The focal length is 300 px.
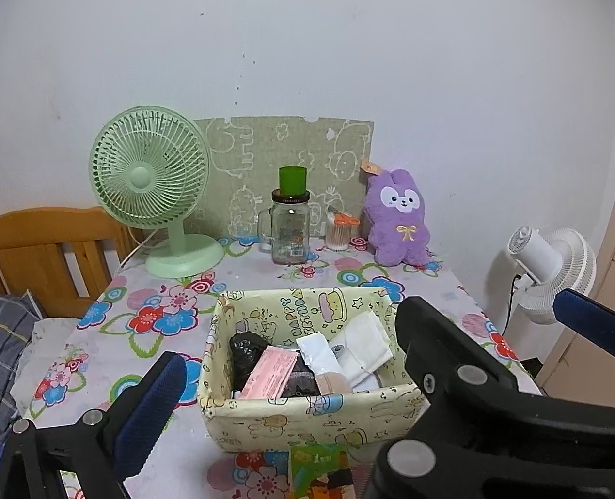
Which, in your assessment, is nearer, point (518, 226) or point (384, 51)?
point (384, 51)

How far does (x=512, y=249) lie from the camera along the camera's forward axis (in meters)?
0.657

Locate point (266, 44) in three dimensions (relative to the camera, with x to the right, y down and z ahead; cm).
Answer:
(-8.6, -43.9, 52.4)

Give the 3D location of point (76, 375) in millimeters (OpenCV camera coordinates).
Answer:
(-322, 168, 292)

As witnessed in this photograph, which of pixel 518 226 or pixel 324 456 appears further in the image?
pixel 518 226

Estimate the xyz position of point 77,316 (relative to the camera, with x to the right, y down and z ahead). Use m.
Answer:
(-0.741, 0.200, 0.733)

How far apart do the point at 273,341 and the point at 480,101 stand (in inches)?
28.73

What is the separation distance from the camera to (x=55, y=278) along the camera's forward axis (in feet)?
2.225

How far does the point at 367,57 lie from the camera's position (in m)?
0.549

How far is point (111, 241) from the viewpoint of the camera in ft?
2.202

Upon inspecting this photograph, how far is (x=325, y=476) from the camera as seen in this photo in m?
0.207

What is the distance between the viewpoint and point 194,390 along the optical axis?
311 mm

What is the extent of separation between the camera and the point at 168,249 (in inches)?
23.19

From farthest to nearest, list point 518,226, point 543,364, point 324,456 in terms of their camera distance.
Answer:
point 543,364, point 518,226, point 324,456

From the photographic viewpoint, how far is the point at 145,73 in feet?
1.690

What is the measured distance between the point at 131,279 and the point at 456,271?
2.761 feet

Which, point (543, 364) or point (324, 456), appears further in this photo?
point (543, 364)

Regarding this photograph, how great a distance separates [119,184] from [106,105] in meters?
0.322

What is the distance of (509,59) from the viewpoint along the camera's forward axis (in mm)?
535

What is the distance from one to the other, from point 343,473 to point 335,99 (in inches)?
25.61

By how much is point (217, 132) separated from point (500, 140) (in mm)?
714

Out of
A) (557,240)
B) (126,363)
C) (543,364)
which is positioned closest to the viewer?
(126,363)

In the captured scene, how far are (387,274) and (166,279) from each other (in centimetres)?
42.9
